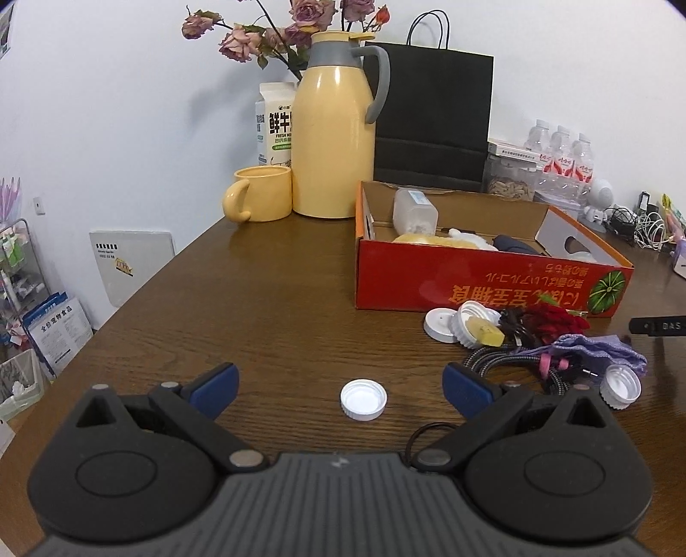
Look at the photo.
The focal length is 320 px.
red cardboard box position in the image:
472,283
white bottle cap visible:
yep
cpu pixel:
can't see any cpu
